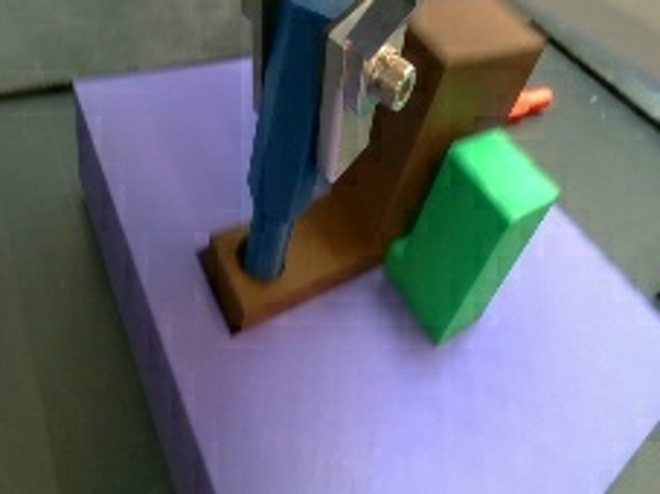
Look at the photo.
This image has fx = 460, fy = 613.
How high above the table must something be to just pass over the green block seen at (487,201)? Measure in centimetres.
It reaches 10.7cm.

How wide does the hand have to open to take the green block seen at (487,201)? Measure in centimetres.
That'd be about 3.8cm.

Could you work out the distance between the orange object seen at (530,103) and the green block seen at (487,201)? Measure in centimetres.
It's about 33.1cm.

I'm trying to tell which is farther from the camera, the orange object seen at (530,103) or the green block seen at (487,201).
Looks like the orange object.

